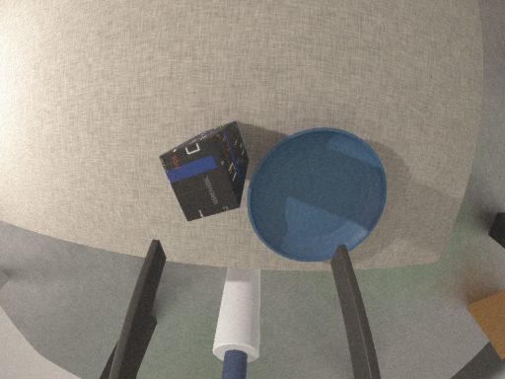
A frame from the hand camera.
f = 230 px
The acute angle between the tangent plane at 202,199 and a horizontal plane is 0 deg.
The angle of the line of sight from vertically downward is 21 deg.
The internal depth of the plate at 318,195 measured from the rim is 0.7 inches.
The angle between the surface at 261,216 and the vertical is 54 deg.
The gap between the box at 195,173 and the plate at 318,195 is 0.3 inches.
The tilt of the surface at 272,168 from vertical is 59 deg.
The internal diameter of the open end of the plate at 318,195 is 6.1 inches.
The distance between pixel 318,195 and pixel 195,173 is 6.6 inches.
